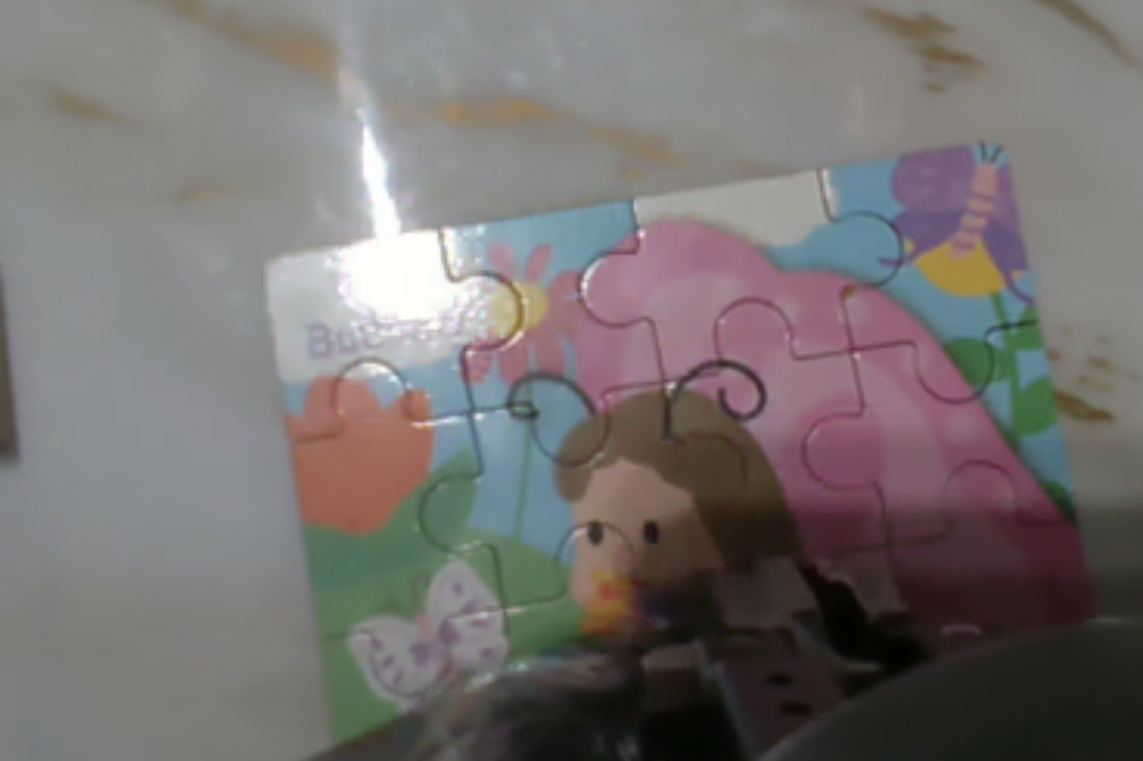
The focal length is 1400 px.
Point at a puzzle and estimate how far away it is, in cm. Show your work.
Location: (644, 392)
Endpoints: (300, 500), (1048, 381)
Size in pixels = sqrt((1048 - 300)**2 + (500 - 381)**2) = 757 px
Real size ~ 11.9 cm
Depth = focal length * real size / size in pixels = 1400 * 11.9 / 757 = 22.0 cm
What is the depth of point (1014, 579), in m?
0.221
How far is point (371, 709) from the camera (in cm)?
21.8
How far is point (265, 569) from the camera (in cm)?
22.1
